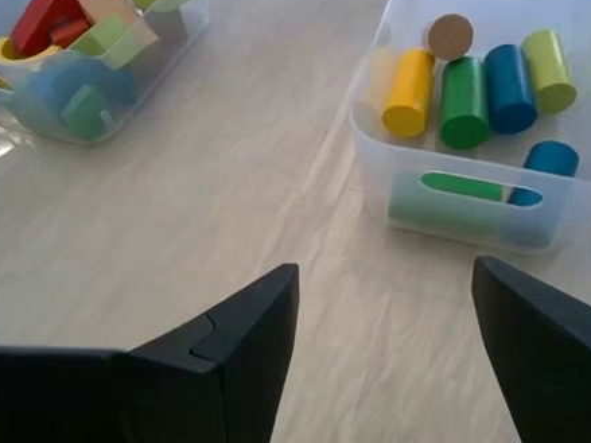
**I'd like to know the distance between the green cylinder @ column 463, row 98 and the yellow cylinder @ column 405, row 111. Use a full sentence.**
The Euclidean distance from the green cylinder @ column 463, row 98 to the yellow cylinder @ column 405, row 111 measures 3.7 cm.

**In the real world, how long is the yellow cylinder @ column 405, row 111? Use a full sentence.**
At full length, the yellow cylinder @ column 405, row 111 measures close to 6.5 cm.

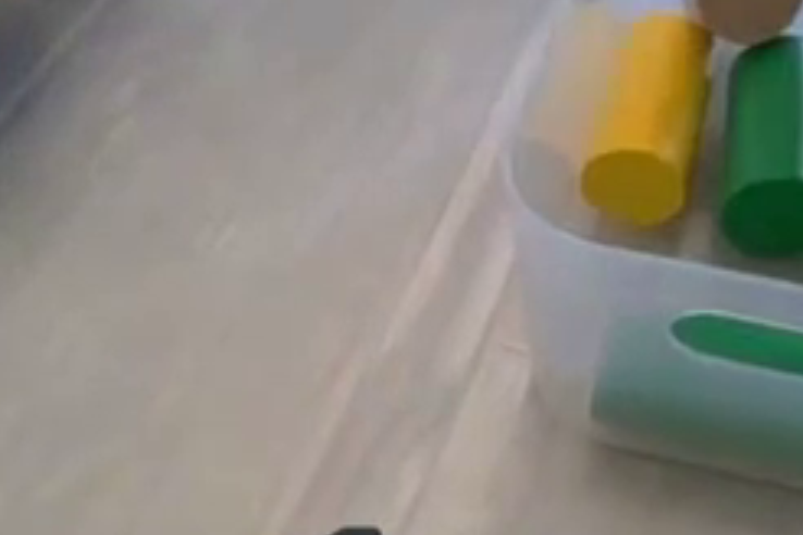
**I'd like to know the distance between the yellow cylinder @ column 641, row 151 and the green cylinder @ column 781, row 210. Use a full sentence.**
The Euclidean distance from the yellow cylinder @ column 641, row 151 to the green cylinder @ column 781, row 210 measures 4.0 cm.

